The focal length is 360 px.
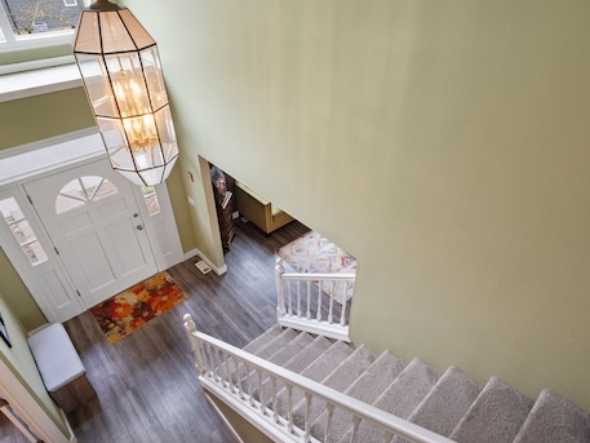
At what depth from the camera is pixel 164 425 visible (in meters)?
3.45

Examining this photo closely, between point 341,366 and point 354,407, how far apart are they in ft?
4.40

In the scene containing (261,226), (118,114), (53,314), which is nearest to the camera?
(118,114)

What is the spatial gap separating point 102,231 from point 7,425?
81.3 inches

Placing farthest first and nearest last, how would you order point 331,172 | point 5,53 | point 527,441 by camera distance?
1. point 5,53
2. point 331,172
3. point 527,441

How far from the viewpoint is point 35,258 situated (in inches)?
157

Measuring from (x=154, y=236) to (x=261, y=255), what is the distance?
5.03 ft

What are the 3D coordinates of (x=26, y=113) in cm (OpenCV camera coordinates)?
(-247, -100, 331)

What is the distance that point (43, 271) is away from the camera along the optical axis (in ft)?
13.3

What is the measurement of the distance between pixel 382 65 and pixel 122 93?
1339 millimetres

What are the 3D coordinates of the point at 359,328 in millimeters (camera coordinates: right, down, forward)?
(524, 863, 2884)

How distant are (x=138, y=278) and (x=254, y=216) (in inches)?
76.3

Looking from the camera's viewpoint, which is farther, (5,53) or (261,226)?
(261,226)

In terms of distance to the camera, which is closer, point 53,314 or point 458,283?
point 458,283

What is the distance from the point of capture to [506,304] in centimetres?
177

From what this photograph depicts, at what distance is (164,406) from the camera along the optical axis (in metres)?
3.60

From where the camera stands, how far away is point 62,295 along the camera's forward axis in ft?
14.1

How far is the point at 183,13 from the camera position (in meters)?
2.96

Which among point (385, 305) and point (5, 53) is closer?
point (385, 305)

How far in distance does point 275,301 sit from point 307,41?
3.28m

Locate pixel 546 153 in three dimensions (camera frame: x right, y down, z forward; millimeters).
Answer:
(979, -267, 1356)

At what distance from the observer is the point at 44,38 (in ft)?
11.9

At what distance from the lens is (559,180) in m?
1.36
